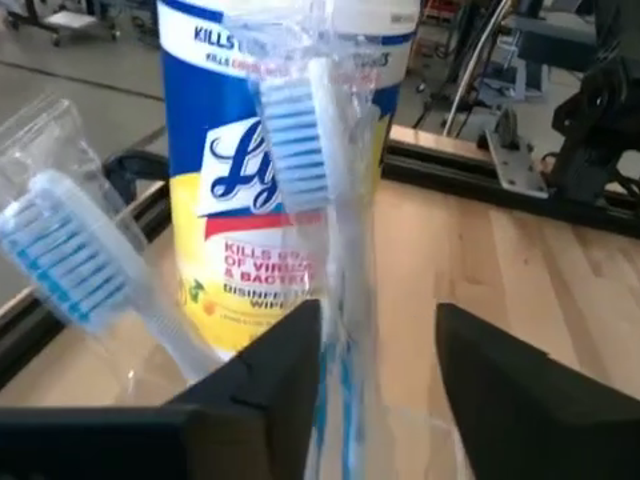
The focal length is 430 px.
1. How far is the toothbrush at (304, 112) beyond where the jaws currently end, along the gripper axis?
2.2 centimeters.
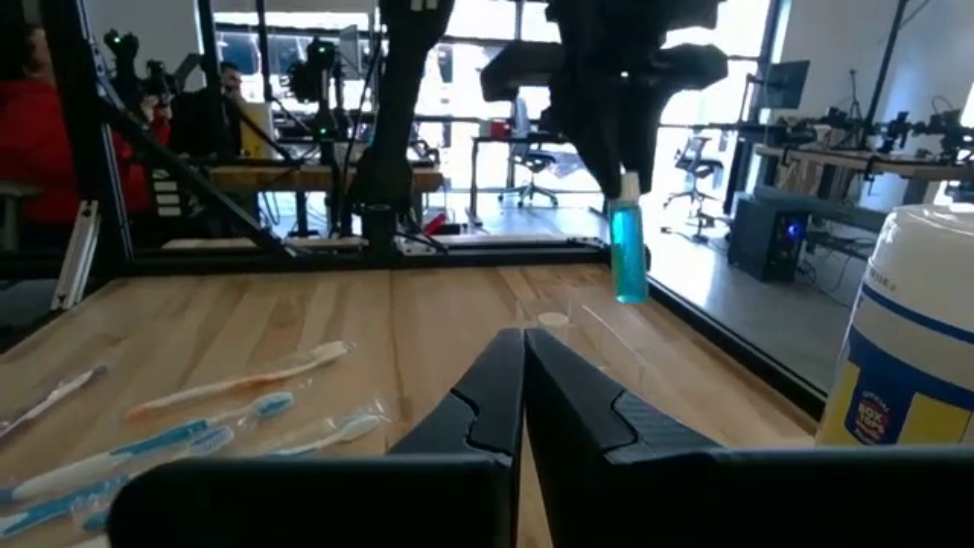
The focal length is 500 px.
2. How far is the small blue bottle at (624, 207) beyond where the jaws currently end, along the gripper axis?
23.7 centimeters.
